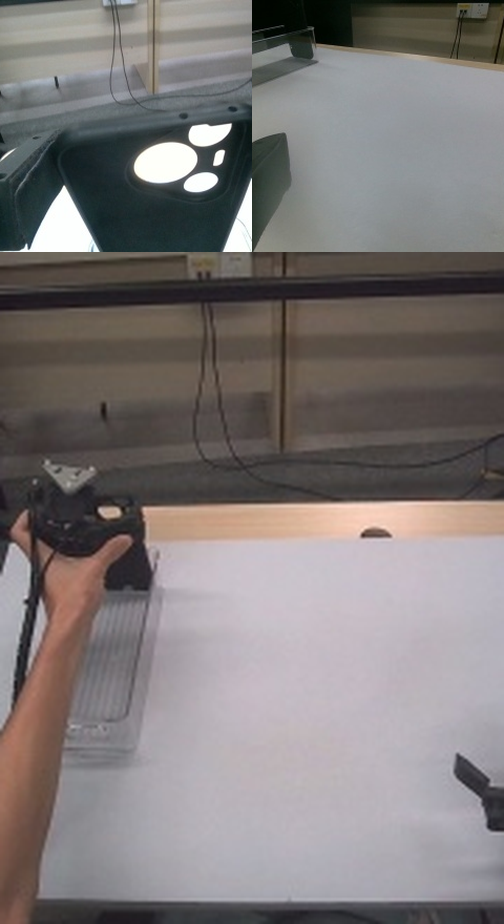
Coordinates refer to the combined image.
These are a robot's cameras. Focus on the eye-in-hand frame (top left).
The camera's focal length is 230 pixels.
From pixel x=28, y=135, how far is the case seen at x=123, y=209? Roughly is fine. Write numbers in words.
one hundred forty-seven centimetres
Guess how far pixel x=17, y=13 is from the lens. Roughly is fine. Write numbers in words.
one hundred eleven centimetres
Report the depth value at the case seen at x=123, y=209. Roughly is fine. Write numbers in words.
ten centimetres
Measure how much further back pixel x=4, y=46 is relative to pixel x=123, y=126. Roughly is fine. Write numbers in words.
one hundred twelve centimetres
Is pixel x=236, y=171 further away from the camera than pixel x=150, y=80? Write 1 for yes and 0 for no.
0
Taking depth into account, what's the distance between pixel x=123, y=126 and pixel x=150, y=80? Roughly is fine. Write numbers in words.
one hundred forty-eight centimetres
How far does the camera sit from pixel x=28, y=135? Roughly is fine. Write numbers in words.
one hundred forty-four centimetres
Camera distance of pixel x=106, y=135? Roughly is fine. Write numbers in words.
eight centimetres
